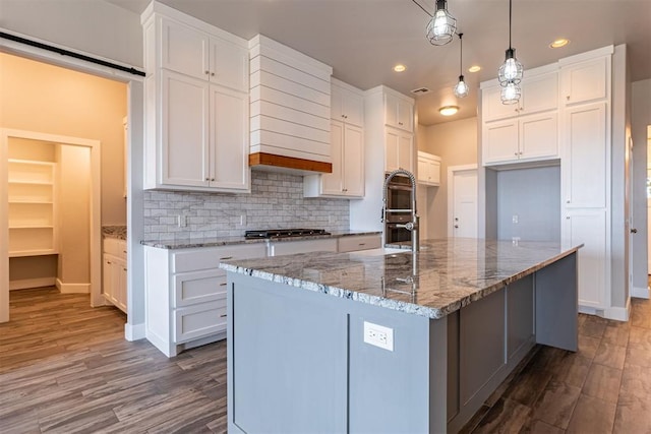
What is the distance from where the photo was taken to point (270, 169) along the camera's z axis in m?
3.77

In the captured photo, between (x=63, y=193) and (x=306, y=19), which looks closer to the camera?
(x=306, y=19)

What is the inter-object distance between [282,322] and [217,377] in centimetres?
129

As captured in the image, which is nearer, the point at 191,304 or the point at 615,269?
the point at 191,304

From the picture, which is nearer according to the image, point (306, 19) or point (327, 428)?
point (327, 428)

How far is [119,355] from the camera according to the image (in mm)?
2691

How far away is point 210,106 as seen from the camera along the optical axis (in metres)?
3.15

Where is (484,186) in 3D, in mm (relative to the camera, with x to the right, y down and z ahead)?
(2114, -405, 4543)

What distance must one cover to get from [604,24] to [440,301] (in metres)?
3.75

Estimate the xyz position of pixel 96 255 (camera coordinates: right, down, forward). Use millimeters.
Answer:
(-2823, 476, 4211)

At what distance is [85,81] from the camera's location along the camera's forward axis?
4.26 m

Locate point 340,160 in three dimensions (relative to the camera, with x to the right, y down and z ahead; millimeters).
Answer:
(193, -744, 4469)

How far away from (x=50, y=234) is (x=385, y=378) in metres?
6.09

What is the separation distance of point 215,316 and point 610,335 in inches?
140

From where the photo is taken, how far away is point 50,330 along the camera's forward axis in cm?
326

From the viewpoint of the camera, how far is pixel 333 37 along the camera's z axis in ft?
11.1

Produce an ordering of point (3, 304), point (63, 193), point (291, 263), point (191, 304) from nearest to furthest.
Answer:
point (291, 263), point (191, 304), point (3, 304), point (63, 193)

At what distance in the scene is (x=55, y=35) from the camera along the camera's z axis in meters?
2.56

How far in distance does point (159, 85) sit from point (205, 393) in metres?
2.38

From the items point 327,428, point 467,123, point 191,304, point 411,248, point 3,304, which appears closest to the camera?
point 327,428

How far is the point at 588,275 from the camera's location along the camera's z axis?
3764 mm

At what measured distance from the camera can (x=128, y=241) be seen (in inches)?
117

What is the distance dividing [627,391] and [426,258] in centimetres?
161
